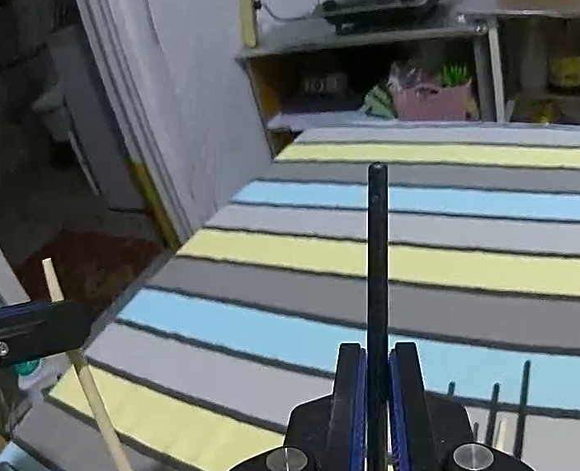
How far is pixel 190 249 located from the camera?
53.6cm

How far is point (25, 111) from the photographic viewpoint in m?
2.884

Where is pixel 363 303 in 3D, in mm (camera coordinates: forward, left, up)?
(396, -57, -54)

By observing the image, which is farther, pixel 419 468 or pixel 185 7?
pixel 185 7

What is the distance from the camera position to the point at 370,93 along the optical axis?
1.400 metres

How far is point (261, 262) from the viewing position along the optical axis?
48.2cm

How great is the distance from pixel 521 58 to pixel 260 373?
132.9cm

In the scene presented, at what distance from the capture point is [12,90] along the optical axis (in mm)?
2864

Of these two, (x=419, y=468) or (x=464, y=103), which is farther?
(x=464, y=103)

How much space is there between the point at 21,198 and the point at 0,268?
222.5 cm

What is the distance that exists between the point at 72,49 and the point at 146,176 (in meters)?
0.688

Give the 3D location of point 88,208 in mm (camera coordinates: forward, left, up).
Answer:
(2482, 1043, 137)

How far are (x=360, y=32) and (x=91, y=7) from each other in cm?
74.0

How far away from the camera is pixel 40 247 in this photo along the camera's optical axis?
7.494 feet

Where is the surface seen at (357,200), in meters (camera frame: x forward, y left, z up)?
(0.529, -0.070, 0.036)

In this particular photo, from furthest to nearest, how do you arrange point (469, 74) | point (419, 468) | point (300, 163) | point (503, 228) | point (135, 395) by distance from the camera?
point (469, 74)
point (300, 163)
point (503, 228)
point (135, 395)
point (419, 468)

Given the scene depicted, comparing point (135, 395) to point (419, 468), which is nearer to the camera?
point (419, 468)

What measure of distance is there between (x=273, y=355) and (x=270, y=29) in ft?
4.531

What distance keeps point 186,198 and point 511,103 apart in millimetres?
987

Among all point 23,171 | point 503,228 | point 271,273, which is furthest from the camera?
point 23,171

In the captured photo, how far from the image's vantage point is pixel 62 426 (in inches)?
14.51

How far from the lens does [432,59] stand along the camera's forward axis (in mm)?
1252

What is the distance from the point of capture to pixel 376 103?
1.378 metres
